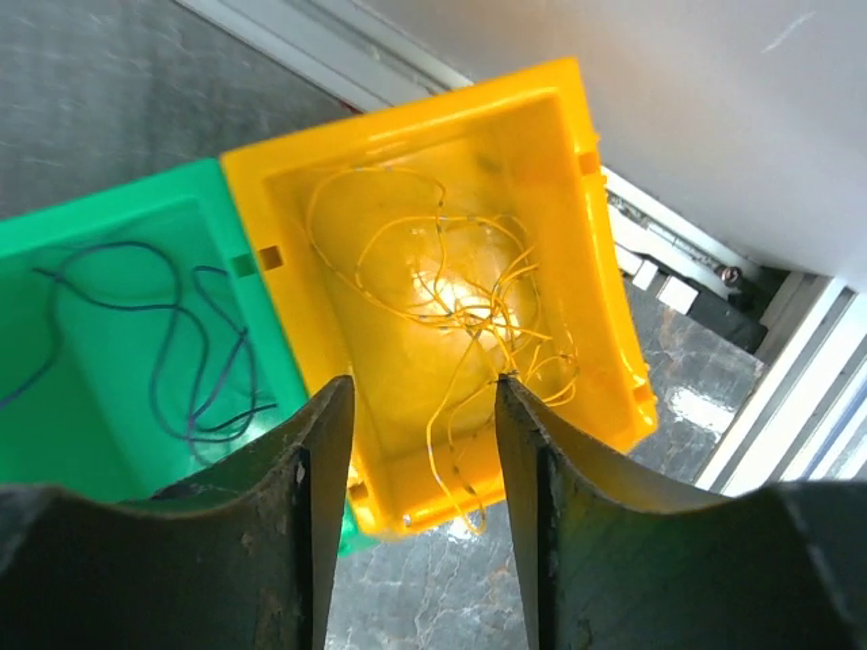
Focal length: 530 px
| jaw tips to the yellow bin at (x=431, y=240) forward along the gripper's pointing direction | 11 cm. |
